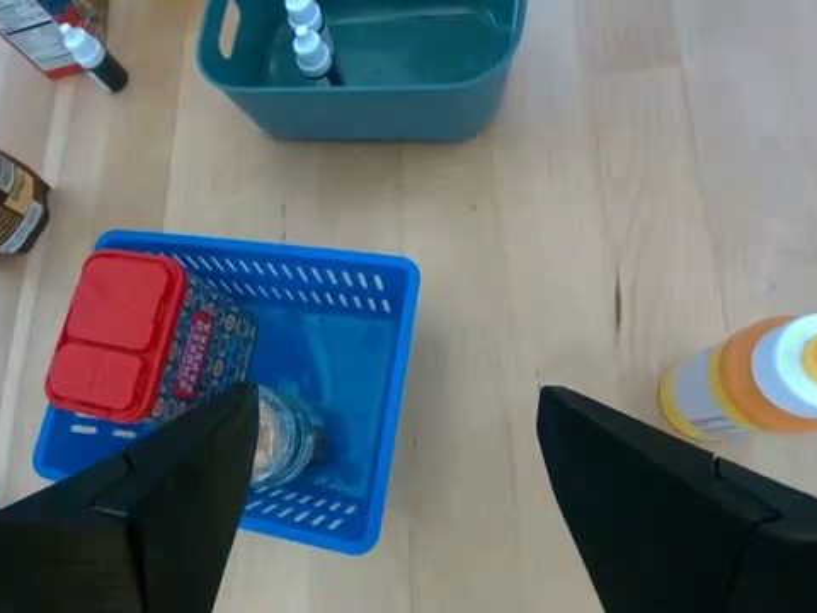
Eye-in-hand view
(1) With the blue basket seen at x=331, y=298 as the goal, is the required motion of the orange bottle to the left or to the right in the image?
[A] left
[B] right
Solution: A
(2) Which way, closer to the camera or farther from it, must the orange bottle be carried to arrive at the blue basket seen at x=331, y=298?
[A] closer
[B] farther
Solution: B
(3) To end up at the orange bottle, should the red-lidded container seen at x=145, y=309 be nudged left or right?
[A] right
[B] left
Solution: A
